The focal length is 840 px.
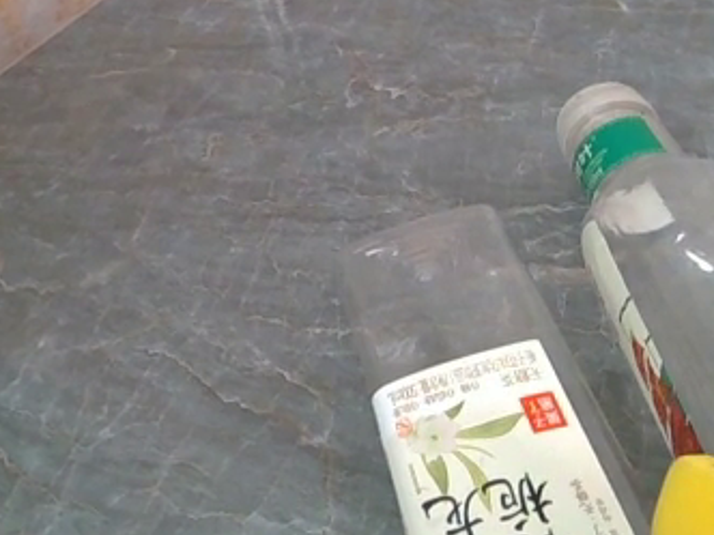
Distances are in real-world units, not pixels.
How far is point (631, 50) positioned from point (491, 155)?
10.4cm

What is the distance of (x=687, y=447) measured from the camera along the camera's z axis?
0.26 meters

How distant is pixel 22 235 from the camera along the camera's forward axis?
1.493 feet

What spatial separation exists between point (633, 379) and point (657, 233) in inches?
2.47

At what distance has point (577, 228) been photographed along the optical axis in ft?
1.26

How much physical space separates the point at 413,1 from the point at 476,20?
0.05 metres

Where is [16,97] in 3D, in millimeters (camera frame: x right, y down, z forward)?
(-239, -119, 558)

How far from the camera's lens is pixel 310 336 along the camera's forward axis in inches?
14.61

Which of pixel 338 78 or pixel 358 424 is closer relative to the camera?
pixel 358 424

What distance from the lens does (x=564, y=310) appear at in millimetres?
356

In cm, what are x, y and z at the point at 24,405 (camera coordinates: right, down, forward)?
(-15.2, 6.3, 37.5)

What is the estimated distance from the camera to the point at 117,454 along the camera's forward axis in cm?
34.9

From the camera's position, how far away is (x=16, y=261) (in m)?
0.44

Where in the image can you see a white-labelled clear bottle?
[497,510]

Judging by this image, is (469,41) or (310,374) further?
(469,41)

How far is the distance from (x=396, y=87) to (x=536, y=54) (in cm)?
7.8

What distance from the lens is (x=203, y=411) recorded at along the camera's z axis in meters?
0.35

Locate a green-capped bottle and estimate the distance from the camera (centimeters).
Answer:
(702, 316), 27.2 centimeters

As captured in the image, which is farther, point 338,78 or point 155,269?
point 338,78
